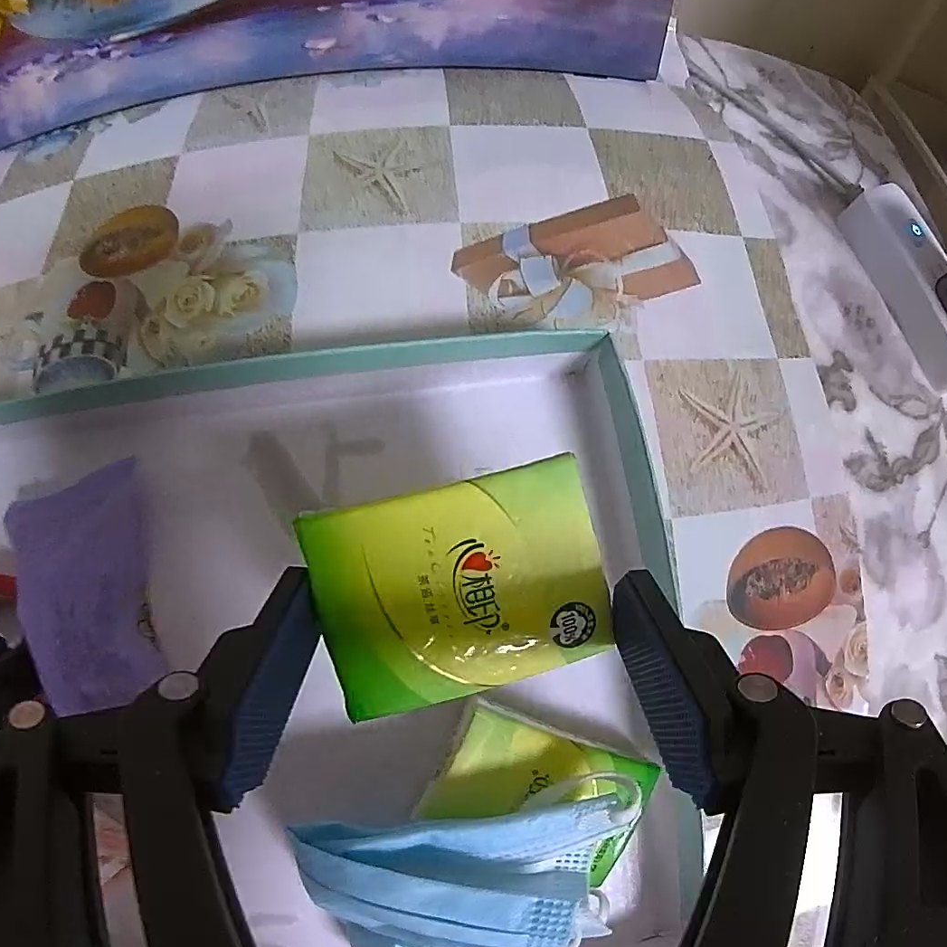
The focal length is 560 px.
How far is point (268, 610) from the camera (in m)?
0.09
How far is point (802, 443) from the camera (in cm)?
19.9
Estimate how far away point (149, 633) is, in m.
0.15
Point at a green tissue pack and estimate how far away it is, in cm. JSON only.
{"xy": [459, 590], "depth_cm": 11.0}
